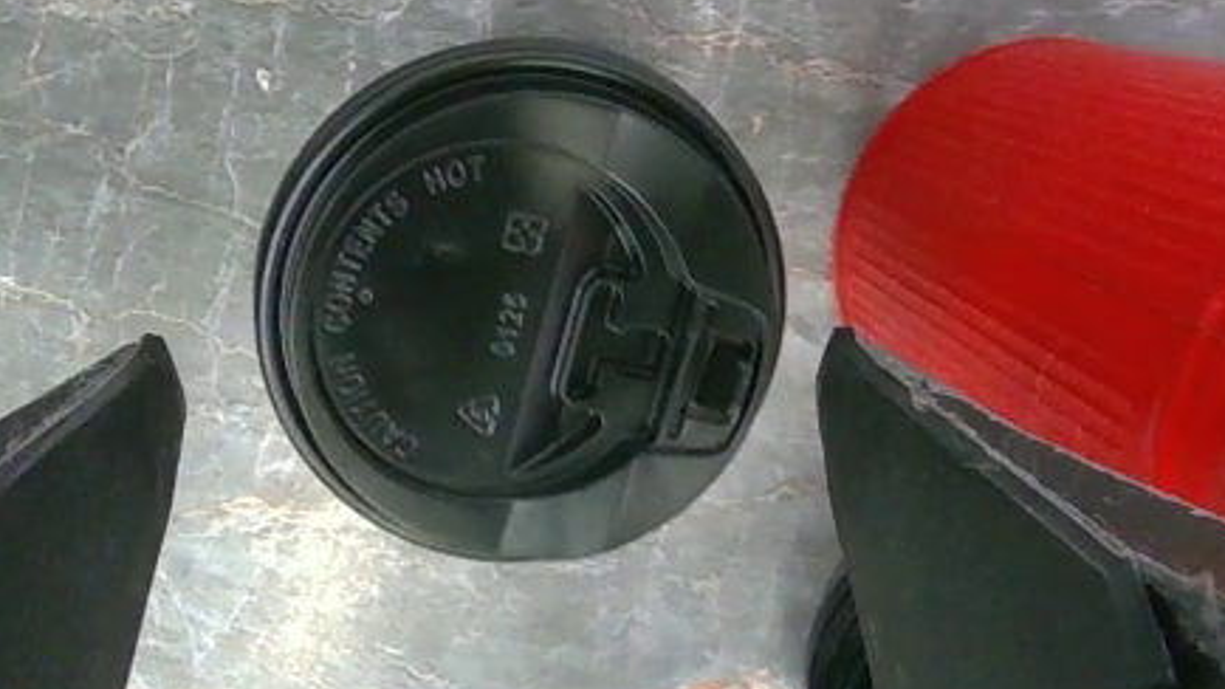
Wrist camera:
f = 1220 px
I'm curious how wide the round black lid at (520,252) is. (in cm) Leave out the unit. 8.4
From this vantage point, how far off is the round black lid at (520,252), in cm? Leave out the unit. 19.3
